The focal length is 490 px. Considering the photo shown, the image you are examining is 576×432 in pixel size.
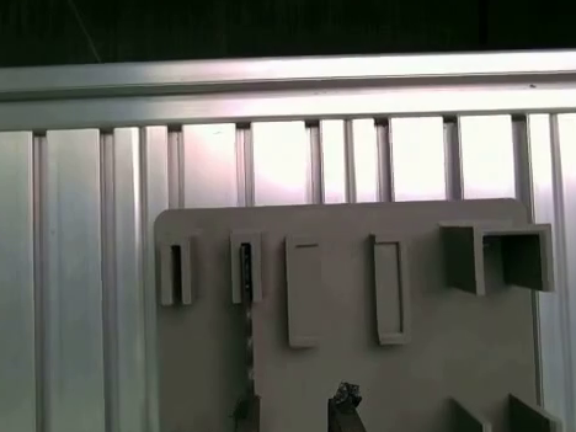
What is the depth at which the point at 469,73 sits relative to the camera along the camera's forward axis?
28.5cm

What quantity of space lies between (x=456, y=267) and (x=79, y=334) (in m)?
0.211

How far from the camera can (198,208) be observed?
271mm

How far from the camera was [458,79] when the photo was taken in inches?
11.28

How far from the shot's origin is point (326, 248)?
0.272 meters

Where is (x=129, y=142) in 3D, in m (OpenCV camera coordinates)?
(-0.092, -0.043, 0.277)

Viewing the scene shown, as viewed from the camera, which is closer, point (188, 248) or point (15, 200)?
point (188, 248)

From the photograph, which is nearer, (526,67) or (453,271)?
(453,271)

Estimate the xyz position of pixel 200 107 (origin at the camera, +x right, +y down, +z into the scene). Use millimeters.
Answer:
(-51, -63, 279)

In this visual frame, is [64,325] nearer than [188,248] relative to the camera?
No

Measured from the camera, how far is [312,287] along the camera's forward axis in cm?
26.4

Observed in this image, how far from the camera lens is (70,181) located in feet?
0.900

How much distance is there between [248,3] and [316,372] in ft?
3.322

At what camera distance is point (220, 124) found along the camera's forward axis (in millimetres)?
279

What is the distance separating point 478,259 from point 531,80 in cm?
12.2

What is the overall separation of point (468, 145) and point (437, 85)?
3.9cm

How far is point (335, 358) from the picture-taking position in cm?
27.1
